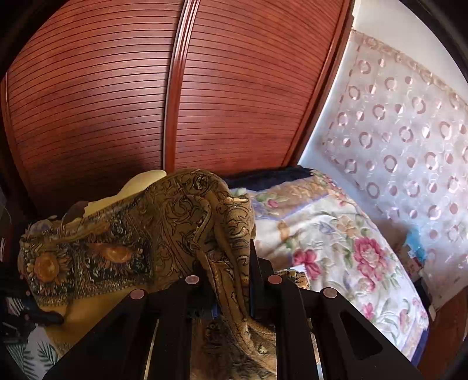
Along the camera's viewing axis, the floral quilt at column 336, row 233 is 72.0 cm out.
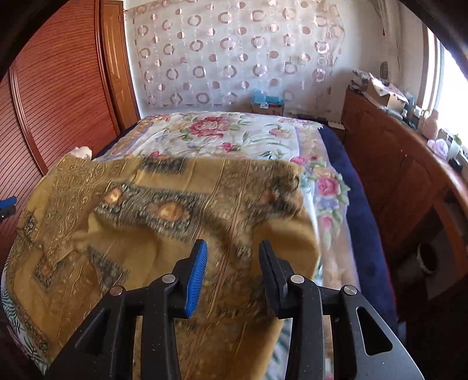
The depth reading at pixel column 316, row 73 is 138.6 cm.
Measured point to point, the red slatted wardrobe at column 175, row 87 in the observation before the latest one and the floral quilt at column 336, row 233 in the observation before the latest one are 83.9 cm apart.
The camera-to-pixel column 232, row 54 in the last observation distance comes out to 139.3 cm.
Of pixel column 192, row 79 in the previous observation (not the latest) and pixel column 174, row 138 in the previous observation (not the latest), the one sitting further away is pixel column 174, row 138 in the previous observation (not the latest).
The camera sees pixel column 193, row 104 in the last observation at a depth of 184.2 cm.
